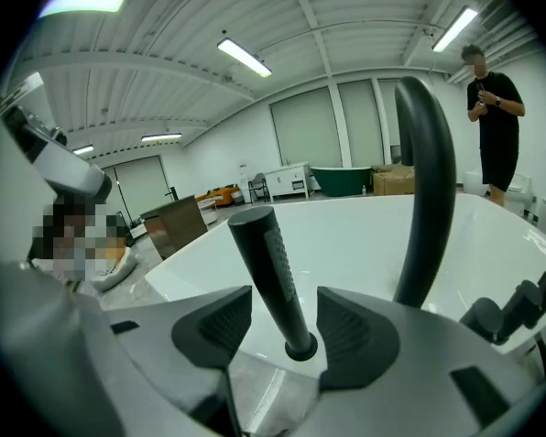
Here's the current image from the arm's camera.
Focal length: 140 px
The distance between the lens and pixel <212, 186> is 496.9 centimetres.
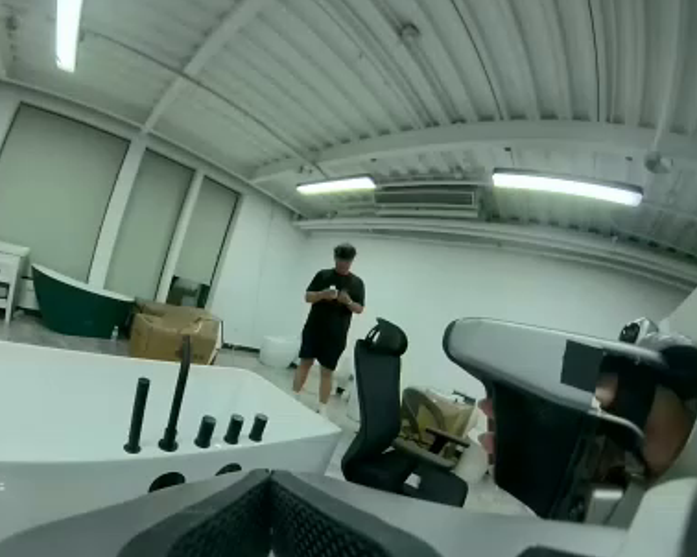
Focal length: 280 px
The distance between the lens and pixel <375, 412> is 122.8 centimetres.
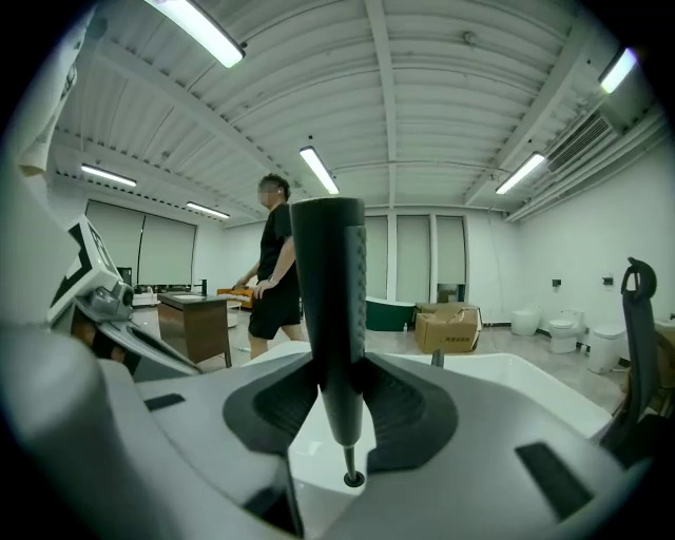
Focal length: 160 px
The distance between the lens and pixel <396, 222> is 364.3 centimetres.
